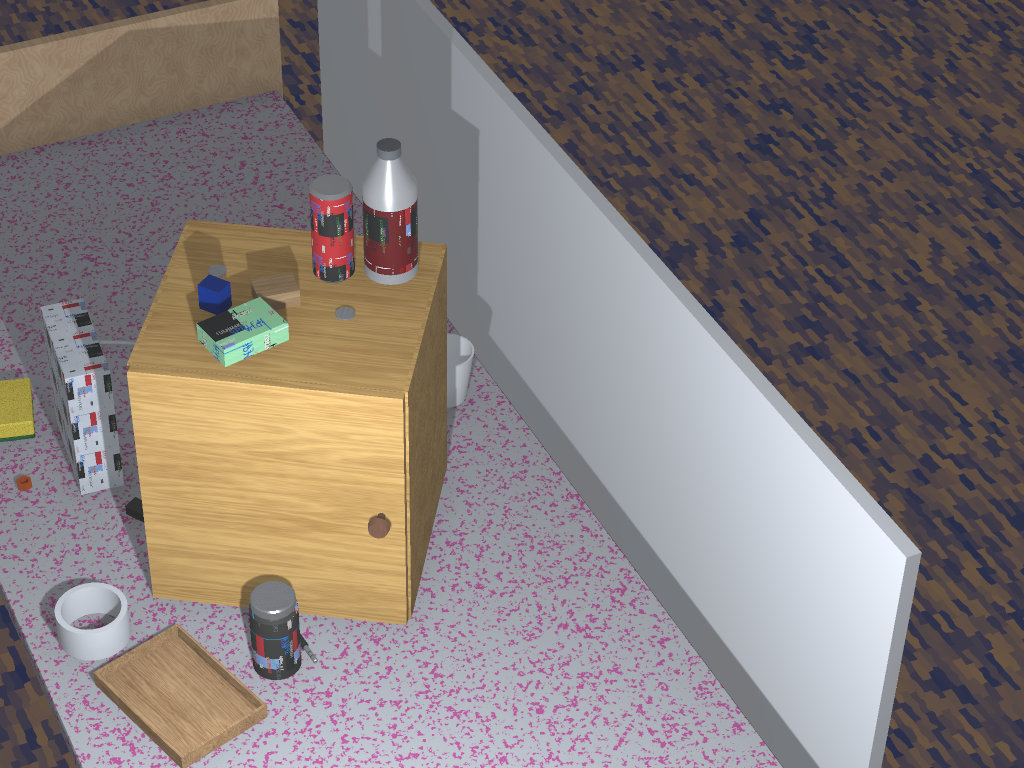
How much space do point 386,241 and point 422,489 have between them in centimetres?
33.3

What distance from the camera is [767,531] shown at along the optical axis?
2801 mm

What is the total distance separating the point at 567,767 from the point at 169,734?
1.598 ft

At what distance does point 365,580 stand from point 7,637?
1189 mm

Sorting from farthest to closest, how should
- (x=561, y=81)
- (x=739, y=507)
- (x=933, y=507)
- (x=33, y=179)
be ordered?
(x=561, y=81)
(x=933, y=507)
(x=33, y=179)
(x=739, y=507)

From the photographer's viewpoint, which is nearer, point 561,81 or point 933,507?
point 933,507

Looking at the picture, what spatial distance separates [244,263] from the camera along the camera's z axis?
2.856m

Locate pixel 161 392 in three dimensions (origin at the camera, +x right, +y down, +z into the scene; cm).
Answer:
(-42.0, 1.0, 270.0)

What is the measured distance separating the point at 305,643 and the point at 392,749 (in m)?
0.203

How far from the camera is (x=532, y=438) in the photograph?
3189 mm

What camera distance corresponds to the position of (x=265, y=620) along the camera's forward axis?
2756 mm

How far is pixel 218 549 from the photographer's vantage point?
2857 millimetres

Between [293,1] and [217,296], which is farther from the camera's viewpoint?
[293,1]

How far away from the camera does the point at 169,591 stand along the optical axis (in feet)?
9.575

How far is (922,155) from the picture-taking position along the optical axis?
4.998 metres

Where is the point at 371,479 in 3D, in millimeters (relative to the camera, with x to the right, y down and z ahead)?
(-171, 116, 2744)

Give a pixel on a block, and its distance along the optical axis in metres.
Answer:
[277,290], 2.775 metres

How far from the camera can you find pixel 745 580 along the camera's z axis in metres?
2.899
